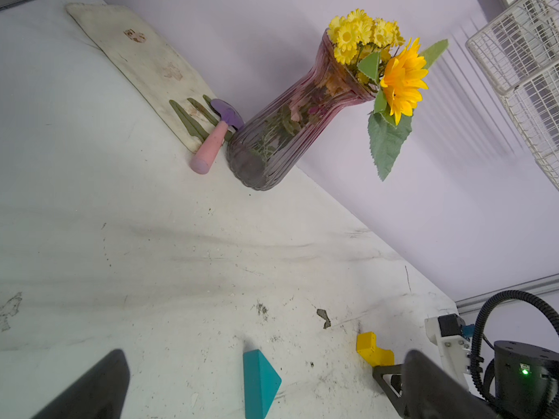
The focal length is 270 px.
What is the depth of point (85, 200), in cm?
27.3
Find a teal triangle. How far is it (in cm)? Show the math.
Position in the image: (259, 386)
Edge pixels: (244, 382), (281, 381)
Apparent span = √((281 - 244)² + (382 - 381)²) = 37 px
Physical span ≈ 3.9 cm
Distance from the camera = focal length × physical span / apparent span = 270 × 3.9 / 37 = 28.5 cm
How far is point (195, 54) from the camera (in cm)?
47.6
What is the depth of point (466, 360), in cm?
36.7
